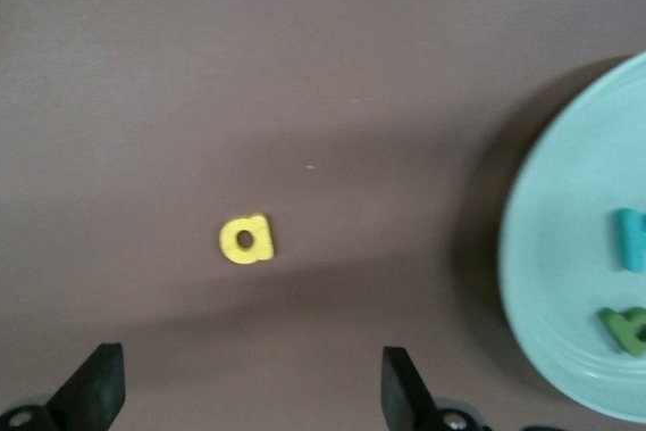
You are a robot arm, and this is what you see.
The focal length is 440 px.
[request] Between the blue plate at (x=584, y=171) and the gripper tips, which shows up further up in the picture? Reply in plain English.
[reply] The blue plate at (x=584, y=171) is further up in the picture.
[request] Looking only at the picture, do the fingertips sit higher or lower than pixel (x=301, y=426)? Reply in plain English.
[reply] The fingertips are higher in the picture.
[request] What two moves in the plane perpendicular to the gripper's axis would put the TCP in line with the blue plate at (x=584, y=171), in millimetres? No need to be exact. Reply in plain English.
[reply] That's 163 mm to the right and 65 mm up.
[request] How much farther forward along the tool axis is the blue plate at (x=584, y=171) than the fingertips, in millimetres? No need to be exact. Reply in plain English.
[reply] About 64 mm.
